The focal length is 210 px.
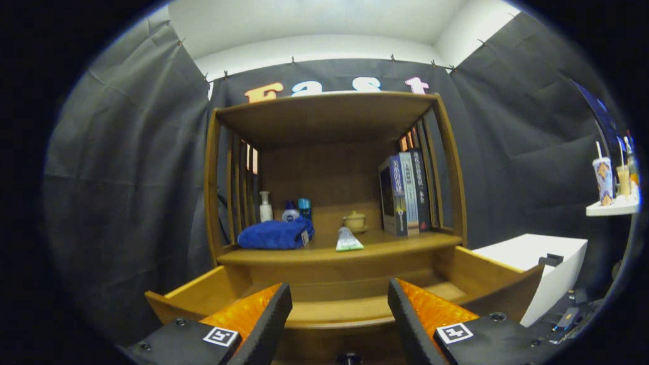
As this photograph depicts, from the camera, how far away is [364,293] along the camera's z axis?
0.40 metres

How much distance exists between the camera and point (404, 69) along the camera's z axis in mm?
1343

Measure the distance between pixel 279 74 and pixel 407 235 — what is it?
5.189 ft

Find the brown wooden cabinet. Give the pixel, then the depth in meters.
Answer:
(335, 156), 0.809 meters

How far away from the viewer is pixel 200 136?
1.25m

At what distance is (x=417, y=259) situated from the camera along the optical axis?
479 mm

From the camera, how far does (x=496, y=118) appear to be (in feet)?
3.34

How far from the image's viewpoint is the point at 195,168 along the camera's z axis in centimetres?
114.9

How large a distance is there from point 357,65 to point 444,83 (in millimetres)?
728

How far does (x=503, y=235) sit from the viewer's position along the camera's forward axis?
939 millimetres

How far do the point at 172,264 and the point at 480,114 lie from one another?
224.0 cm

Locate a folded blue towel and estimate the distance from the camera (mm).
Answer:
(276, 234), 504 mm

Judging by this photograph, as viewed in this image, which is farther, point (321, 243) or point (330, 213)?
point (330, 213)

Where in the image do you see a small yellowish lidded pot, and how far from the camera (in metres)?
(355, 222), 0.661 metres

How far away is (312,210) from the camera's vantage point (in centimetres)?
78.1

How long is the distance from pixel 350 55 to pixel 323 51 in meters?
0.24

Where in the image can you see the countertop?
(411, 244)

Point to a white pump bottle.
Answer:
[264,207]

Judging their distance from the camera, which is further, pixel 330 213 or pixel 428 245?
pixel 330 213

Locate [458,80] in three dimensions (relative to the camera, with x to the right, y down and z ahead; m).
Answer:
(1.135, -1.081, 1.312)

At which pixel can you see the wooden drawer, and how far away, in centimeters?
(485,276), 24.4 centimeters

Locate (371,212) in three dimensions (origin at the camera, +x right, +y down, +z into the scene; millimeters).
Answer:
(180, 128, 765)

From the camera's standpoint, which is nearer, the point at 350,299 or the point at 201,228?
the point at 350,299
